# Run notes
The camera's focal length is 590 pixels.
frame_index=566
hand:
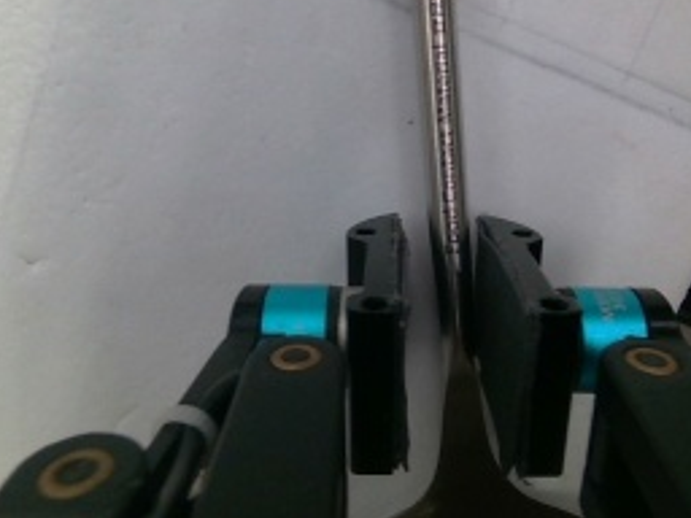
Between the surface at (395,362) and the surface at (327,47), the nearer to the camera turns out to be the surface at (395,362).
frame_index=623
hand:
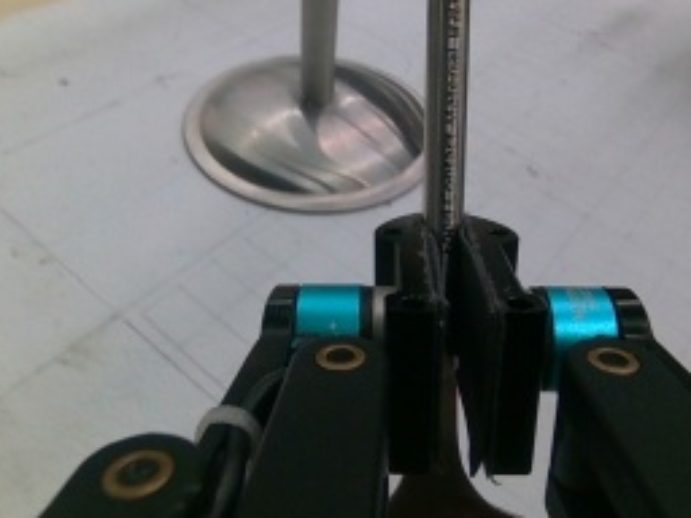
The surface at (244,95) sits 35 cm from the camera.
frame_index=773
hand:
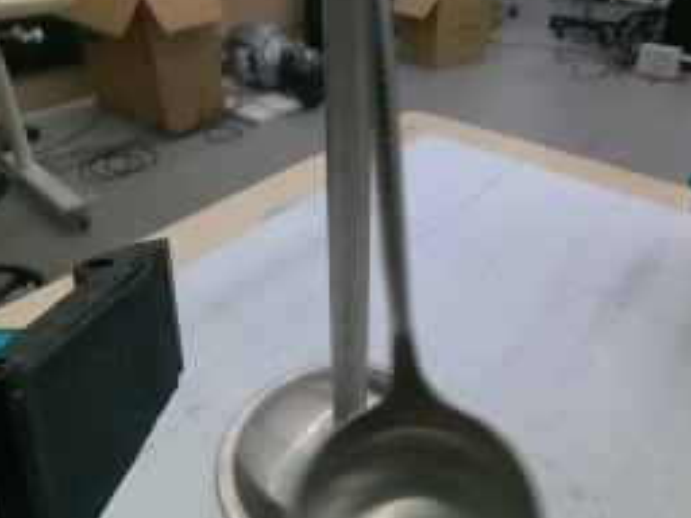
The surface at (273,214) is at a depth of 60 cm.
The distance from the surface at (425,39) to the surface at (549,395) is 304 cm.
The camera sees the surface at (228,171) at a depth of 210 cm.
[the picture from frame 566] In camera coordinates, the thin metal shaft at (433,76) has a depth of 10 cm.
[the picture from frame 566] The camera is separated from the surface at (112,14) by 10 cm.
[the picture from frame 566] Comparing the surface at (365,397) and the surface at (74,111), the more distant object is the surface at (74,111).
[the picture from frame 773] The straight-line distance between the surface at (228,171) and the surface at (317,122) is 54 cm.
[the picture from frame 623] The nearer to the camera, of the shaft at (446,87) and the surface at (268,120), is the shaft at (446,87).
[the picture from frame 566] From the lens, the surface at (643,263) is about 10 cm away.
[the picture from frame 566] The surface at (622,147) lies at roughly 10 cm from the camera.
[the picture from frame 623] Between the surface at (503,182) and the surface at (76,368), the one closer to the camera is the surface at (76,368).
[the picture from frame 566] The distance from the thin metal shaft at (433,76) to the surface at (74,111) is 6 cm.
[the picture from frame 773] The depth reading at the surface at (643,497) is 32 cm.
